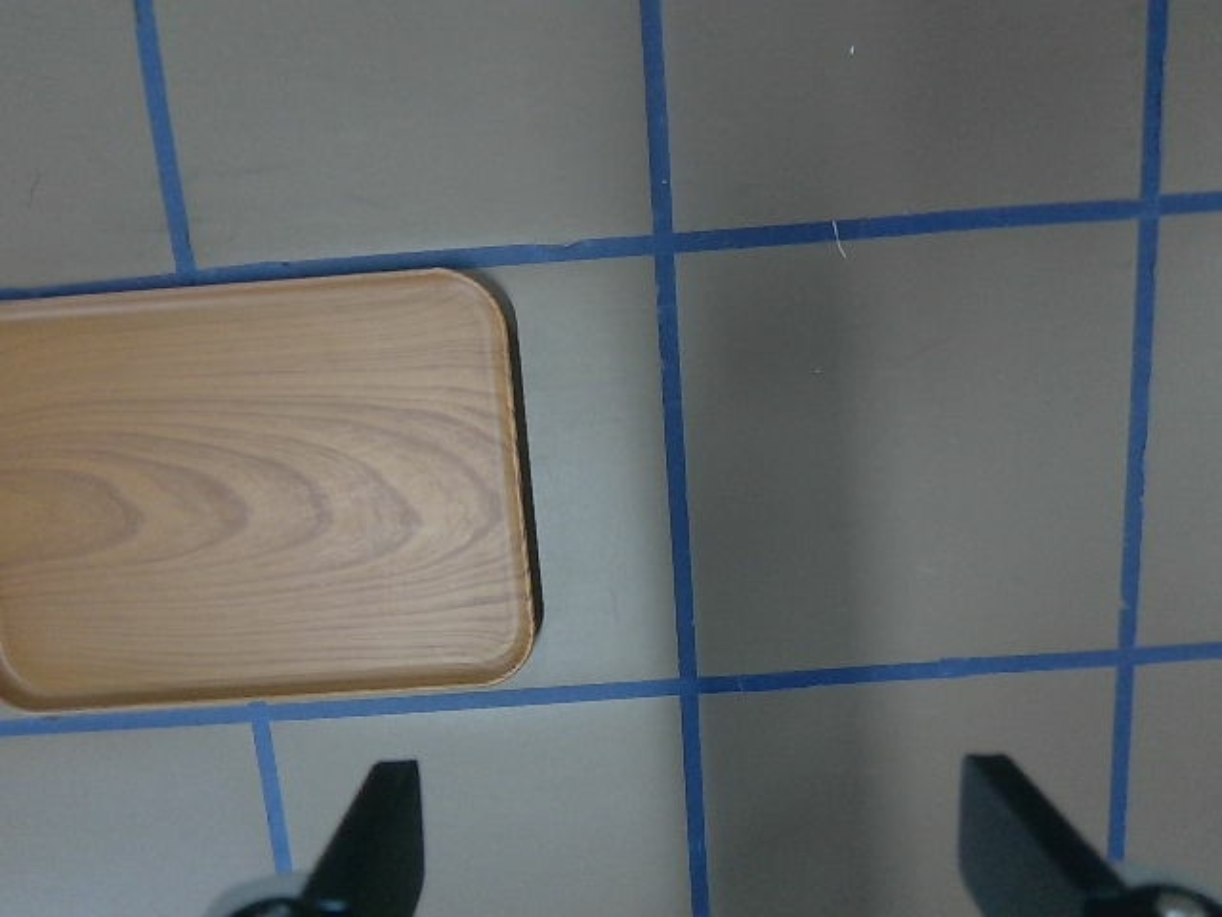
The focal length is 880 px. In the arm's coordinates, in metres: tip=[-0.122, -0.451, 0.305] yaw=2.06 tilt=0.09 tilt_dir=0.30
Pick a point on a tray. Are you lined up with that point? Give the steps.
Tray: at (260, 478)
Spot straight below the gripper: (649, 456)
Offset right in the picture ≈ -0.207 m
Offset up in the picture ≈ -0.010 m
Picture right, in the arm's axes = (cos(yaw), sin(yaw)) = (cos(2.06), sin(2.06)) = (-0.470, 0.883)
Picture up, in the arm's axes = (-sin(yaw), cos(yaw)) = (-0.883, -0.470)
Move = offset right · picture right + offset up · picture up = -0.207 · (-0.470, 0.883) + (-0.010) · (-0.883, -0.470) = (0.106, -0.178) m
New position = tip + move = (-0.122, -0.451) + (0.106, -0.178) = (-0.016, -0.629) m
Distance to move = √(0.106² + (-0.178)²) = 0.207 m
Lined up (within 0.02 m)? 0.207 ≥ 0.02, so no
